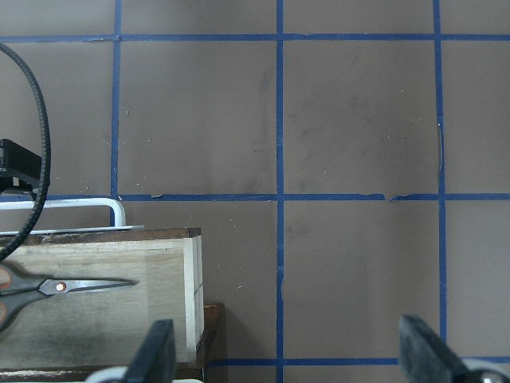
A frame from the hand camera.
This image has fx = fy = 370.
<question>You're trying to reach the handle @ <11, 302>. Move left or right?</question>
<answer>left</answer>
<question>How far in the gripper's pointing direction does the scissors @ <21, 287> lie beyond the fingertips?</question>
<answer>18.6cm</answer>
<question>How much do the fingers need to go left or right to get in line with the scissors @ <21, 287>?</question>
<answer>left 23.9cm</answer>
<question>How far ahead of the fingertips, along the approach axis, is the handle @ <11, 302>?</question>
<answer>18.0cm</answer>
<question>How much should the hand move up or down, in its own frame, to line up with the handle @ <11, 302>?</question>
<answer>down 6.6cm</answer>
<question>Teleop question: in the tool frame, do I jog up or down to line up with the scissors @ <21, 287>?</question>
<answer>down</answer>
